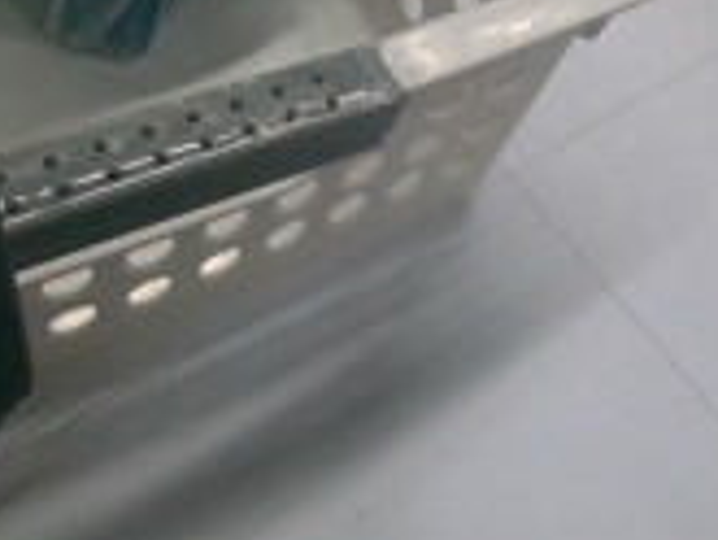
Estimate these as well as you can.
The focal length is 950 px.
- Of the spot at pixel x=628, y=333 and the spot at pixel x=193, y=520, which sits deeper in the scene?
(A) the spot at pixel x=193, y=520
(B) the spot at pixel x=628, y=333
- B
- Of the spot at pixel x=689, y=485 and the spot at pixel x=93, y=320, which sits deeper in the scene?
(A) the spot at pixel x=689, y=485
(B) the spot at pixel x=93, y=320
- A
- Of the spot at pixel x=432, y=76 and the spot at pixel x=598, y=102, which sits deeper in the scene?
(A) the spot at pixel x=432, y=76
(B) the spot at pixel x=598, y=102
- B
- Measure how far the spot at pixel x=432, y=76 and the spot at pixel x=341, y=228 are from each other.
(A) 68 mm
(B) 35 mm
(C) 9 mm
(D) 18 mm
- A
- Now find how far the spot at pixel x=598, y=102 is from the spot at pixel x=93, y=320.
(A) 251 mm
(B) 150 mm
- B
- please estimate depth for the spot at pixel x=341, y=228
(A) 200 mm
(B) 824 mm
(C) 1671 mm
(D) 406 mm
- A
